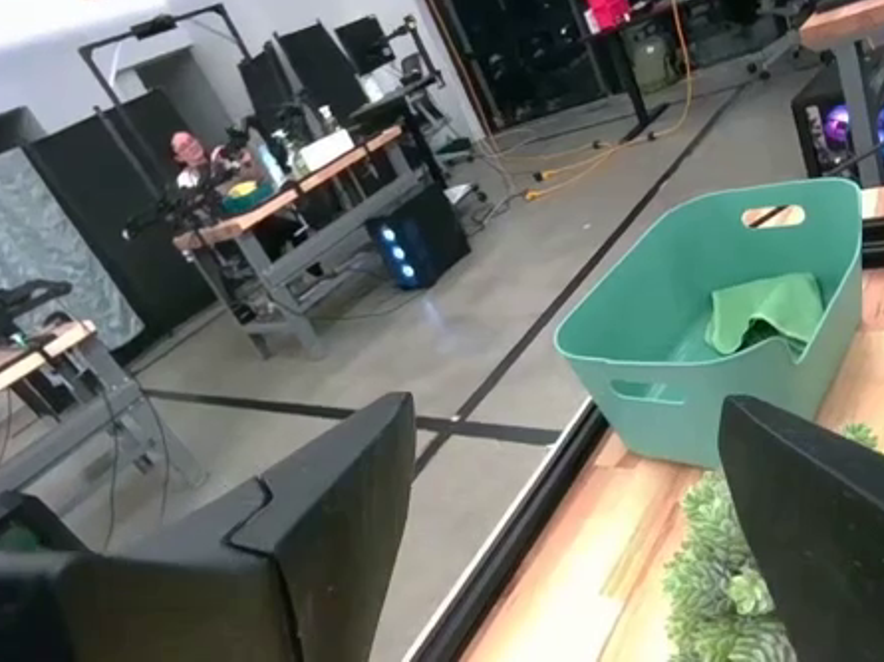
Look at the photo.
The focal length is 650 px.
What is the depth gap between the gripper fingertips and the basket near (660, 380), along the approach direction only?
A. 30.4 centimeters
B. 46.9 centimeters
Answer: A. 30.4 centimeters
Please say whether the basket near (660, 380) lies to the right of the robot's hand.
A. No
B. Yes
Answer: B. Yes
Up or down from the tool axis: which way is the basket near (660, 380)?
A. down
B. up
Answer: A. down
